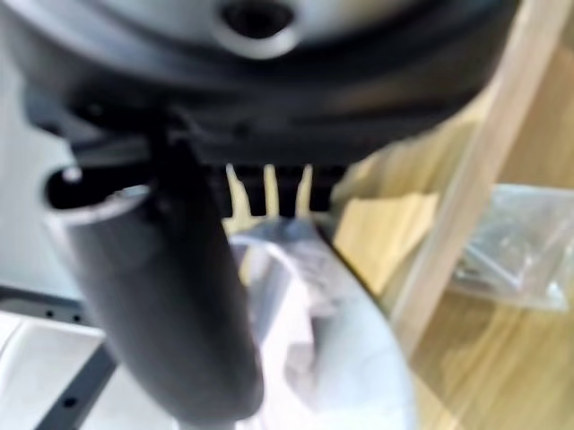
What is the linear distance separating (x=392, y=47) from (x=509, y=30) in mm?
24

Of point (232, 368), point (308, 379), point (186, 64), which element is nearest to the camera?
point (186, 64)

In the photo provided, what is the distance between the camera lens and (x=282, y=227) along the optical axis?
0.508 ft

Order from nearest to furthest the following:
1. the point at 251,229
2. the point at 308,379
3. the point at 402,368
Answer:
the point at 402,368 < the point at 308,379 < the point at 251,229

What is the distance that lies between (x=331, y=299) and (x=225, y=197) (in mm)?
78

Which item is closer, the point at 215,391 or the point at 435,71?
the point at 435,71

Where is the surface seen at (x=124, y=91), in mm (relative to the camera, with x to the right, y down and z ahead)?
(-28, -23, 46)

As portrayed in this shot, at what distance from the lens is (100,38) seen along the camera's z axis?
0.040m

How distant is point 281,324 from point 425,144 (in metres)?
0.101

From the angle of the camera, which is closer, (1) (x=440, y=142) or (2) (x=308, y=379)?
(1) (x=440, y=142)

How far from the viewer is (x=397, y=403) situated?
0.083 meters

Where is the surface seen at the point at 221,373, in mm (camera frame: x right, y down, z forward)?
(-16, 36, 65)

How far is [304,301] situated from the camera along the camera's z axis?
0.110 m

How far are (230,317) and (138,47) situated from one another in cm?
5.3

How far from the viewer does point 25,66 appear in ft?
0.145

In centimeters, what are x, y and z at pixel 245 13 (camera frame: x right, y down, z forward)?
(-0.6, -3.1, 3.9)

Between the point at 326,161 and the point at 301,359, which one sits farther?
the point at 301,359

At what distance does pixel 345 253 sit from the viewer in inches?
5.18

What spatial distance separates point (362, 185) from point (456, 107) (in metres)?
0.077

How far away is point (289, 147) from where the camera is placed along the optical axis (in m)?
0.064

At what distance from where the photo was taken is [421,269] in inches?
3.48

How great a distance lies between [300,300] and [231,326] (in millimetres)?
59

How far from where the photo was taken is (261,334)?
0.468 feet
